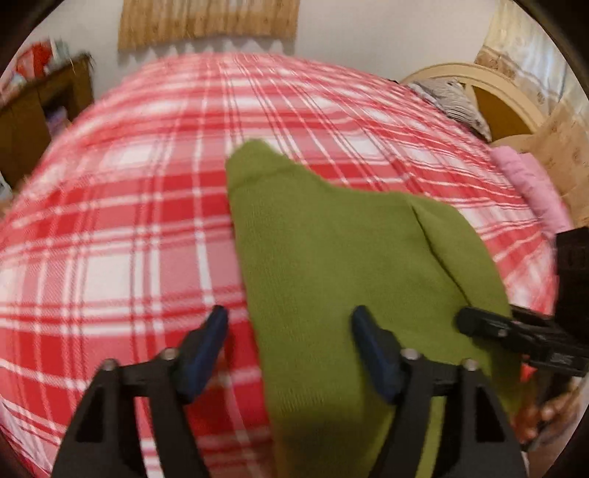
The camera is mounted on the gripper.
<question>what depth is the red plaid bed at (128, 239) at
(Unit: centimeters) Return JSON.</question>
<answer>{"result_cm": 15.2}</answer>
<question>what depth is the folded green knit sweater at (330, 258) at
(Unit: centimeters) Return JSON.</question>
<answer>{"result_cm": 14.2}</answer>
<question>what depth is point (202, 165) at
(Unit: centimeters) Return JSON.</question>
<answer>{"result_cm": 21.9}</answer>
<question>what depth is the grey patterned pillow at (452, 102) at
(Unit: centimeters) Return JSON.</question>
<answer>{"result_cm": 81.3}</answer>
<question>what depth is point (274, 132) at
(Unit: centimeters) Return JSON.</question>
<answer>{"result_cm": 29.4}</answer>
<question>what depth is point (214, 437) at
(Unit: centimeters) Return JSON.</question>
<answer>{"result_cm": 9.3}</answer>
